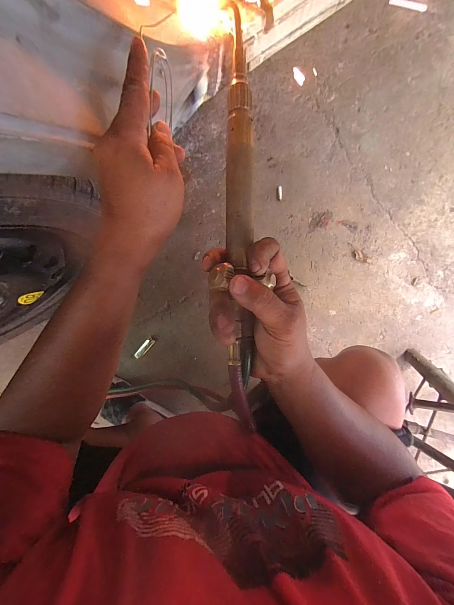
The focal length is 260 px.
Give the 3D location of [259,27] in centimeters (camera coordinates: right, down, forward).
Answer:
(4.2, -35.7, 33.3)

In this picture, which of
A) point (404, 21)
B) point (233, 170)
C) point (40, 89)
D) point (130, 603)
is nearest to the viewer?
point (130, 603)

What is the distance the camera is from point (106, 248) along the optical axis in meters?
0.23

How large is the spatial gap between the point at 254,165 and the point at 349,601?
2.613 ft

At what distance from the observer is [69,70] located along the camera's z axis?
0.22m

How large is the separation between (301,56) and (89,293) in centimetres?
83.2

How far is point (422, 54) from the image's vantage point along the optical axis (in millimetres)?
651

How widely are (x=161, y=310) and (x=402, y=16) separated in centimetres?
97.8

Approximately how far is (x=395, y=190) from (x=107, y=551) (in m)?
0.89

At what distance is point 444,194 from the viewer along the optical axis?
0.69 metres

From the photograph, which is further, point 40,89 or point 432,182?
point 432,182

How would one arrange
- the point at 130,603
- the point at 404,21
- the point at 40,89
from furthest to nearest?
the point at 404,21 → the point at 40,89 → the point at 130,603

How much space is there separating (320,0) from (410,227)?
0.56m

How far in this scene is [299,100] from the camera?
68.8cm

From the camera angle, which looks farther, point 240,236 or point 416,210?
point 416,210

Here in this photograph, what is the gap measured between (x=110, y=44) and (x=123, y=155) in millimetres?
123

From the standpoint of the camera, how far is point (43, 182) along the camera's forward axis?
323mm

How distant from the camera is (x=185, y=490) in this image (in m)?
0.26

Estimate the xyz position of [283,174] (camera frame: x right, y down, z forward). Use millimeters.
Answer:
(156, -357, 715)

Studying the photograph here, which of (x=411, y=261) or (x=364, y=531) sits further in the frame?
(x=411, y=261)

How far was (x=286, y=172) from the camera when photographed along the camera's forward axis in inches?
28.13

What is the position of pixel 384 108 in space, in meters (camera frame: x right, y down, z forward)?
(0.414, -0.511, 0.677)

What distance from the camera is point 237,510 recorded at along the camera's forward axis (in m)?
0.22
